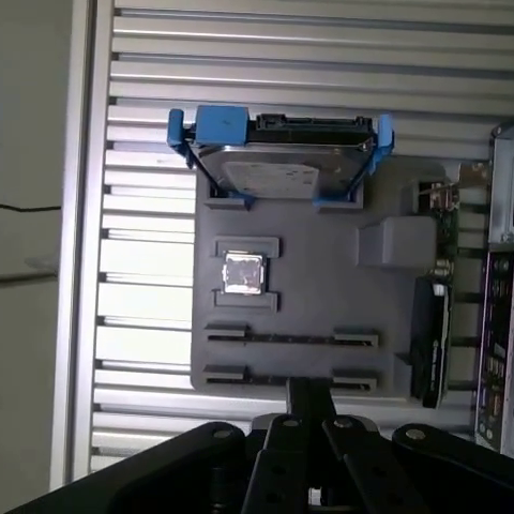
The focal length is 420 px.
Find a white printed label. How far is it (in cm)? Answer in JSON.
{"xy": [257, 179], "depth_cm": 28.9}
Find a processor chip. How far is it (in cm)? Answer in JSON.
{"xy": [245, 268], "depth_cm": 35.7}
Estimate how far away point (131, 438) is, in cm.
38.0
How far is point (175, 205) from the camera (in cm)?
37.6
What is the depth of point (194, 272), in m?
0.370
